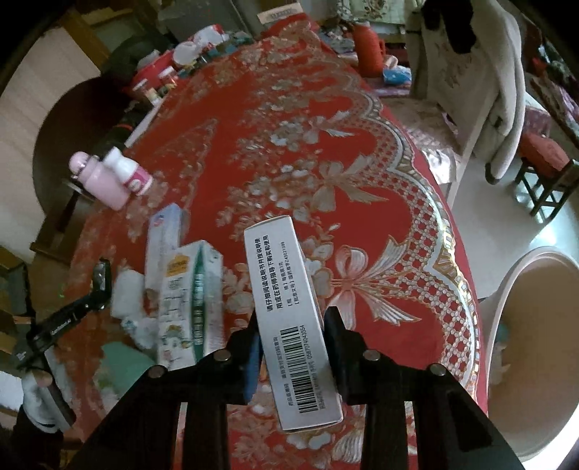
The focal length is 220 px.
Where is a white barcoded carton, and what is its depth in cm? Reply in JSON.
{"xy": [306, 397], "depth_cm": 7.8}
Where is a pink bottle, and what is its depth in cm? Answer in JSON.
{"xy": [109, 186], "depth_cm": 32.2}
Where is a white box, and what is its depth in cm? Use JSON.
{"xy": [163, 235], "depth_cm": 23.2}
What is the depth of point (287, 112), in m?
0.291
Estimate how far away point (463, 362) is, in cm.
10.8
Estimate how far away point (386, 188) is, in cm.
18.3
